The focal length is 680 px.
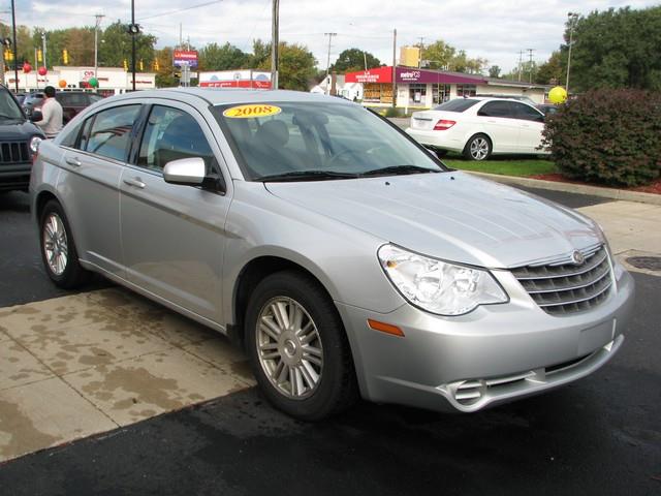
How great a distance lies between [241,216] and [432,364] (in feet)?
4.50

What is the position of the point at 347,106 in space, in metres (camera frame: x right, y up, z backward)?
(0.12, 1.02, -4.95)

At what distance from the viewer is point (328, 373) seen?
3.24 metres

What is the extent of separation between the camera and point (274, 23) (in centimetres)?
3008

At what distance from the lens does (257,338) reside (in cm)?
365

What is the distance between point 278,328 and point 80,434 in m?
1.09

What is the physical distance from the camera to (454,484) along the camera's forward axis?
9.75 ft

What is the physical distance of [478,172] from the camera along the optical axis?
1350 centimetres

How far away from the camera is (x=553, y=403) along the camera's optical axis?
12.5ft

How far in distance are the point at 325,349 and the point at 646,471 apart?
1.56 m

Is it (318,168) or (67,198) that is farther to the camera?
(67,198)

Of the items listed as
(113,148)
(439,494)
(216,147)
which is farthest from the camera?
(113,148)

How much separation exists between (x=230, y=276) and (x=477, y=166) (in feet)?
37.3

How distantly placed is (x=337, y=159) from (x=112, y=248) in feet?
5.82

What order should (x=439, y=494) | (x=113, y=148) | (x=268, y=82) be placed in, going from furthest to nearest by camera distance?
(x=268, y=82) > (x=113, y=148) > (x=439, y=494)

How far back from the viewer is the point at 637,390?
402 centimetres

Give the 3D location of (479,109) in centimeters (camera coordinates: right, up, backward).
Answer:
(339, 315, -1549)

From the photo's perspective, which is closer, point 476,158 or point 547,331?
point 547,331

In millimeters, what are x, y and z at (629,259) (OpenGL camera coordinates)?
(3186, -127, -7277)

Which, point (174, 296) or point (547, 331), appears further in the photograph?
point (174, 296)

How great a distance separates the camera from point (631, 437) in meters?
3.45

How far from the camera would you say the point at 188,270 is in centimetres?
407

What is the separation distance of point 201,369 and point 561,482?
7.08 ft
